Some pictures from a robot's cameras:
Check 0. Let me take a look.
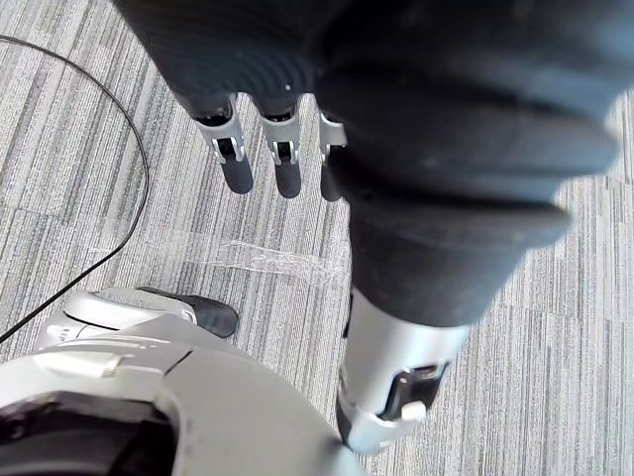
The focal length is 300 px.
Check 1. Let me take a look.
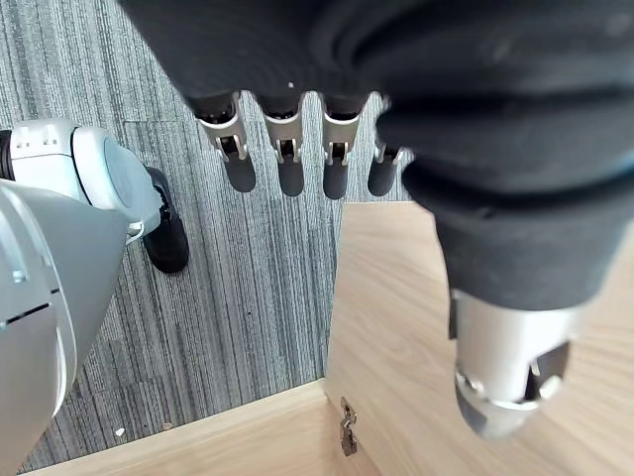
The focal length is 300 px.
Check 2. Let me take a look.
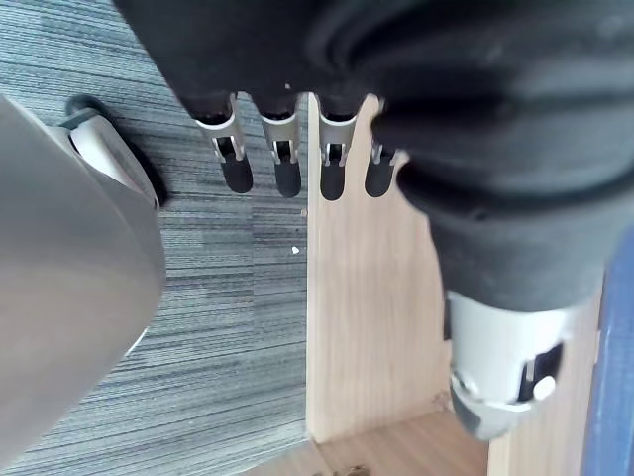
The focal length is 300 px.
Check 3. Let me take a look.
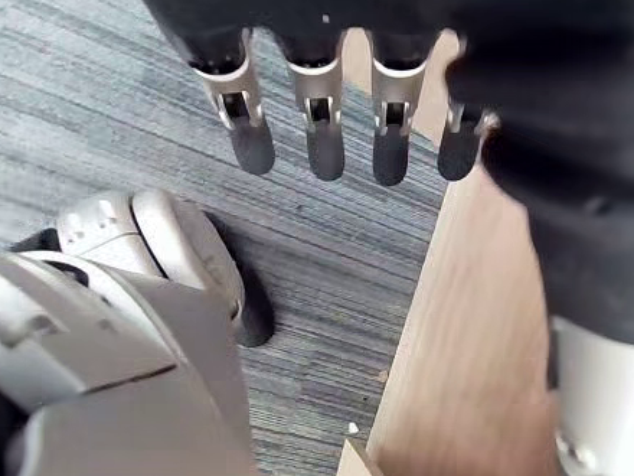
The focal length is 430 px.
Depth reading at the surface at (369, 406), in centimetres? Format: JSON {"result_cm": 61}
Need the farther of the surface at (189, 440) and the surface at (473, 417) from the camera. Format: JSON {"result": "surface at (473, 417)"}
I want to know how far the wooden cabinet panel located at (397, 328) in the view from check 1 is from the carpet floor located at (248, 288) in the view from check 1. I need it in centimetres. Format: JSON {"result_cm": 33}
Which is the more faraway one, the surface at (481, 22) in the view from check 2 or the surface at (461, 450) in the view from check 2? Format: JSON {"result": "surface at (461, 450) in the view from check 2"}
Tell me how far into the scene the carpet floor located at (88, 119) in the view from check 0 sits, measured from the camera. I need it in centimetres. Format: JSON {"result_cm": 54}
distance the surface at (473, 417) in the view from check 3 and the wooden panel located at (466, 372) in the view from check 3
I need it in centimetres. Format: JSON {"result_cm": 6}
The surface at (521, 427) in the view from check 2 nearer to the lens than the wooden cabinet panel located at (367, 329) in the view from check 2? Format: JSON {"result": true}
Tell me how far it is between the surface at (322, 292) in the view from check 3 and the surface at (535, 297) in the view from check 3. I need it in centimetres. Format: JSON {"result_cm": 31}
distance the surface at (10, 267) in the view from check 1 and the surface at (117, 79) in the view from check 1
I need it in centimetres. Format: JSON {"result_cm": 51}
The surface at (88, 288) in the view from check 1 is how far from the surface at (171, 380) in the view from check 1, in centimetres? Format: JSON {"result_cm": 50}
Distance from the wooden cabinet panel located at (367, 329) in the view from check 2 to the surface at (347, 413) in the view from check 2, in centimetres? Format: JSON {"result_cm": 19}
